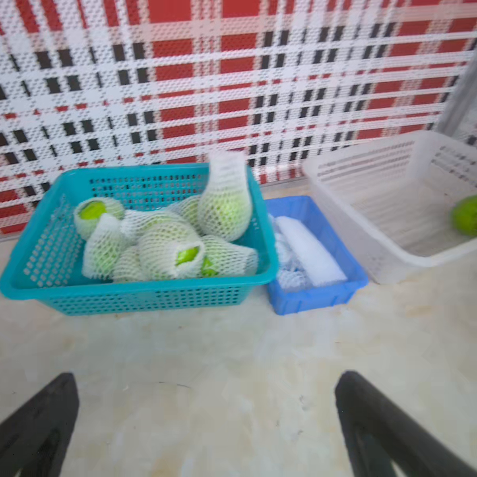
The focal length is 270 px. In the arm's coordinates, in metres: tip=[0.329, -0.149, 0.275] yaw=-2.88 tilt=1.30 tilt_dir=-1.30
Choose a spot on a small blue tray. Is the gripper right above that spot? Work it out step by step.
Small blue tray: at (313, 299)
Spot straight below the gripper: below the image
Error right in the image ≈ 0.147 m
Error up in the image ≈ 0.188 m
Image right, in the arm's axes = (cos(yaw), sin(yaw)) = (cos(-2.88), sin(-2.88)) = (-0.966, -0.259)
Image up, in the arm's axes = (-sin(yaw), cos(yaw)) = (0.259, -0.966)
Move = error right × image right + error up × image up = 0.147 × (-0.966, -0.259) + 0.188 × (0.259, -0.966) = (-0.093, -0.220) m
Goal = tip + move = (0.329, -0.149) + (-0.093, -0.220) = (0.236, -0.369) m
Distance to move = √((-0.093)² + (-0.220)²) = 0.239 m
Lined up (within 0.02 m)? 0.239 ≥ 0.02, so no
